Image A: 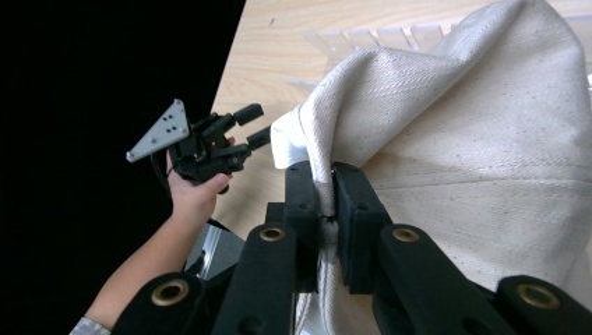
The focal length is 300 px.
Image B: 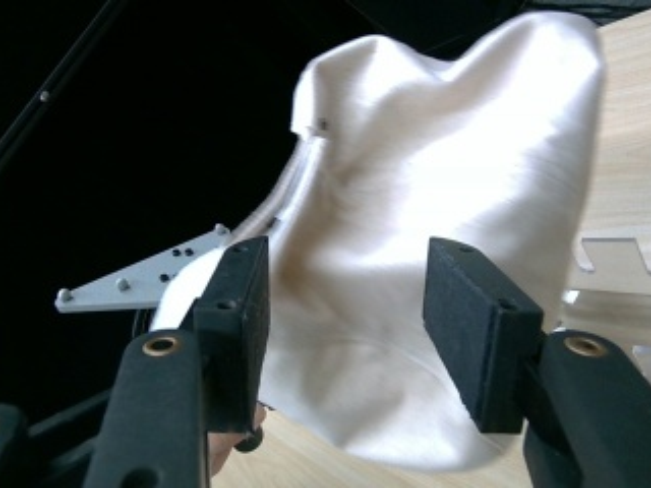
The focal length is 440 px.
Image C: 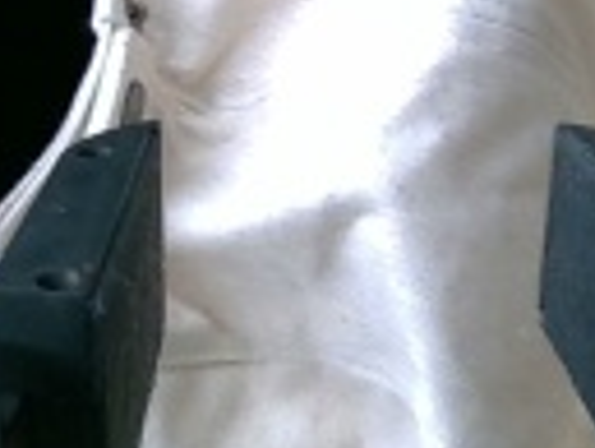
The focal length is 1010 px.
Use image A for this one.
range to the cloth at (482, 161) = 148 millimeters
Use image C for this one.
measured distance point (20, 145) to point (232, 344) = 1232 millimeters
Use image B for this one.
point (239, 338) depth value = 74 millimeters
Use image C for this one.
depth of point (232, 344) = 206 millimeters
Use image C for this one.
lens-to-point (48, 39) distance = 1379 millimeters
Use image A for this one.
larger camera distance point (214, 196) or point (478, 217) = point (214, 196)
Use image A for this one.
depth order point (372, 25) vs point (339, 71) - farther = point (372, 25)
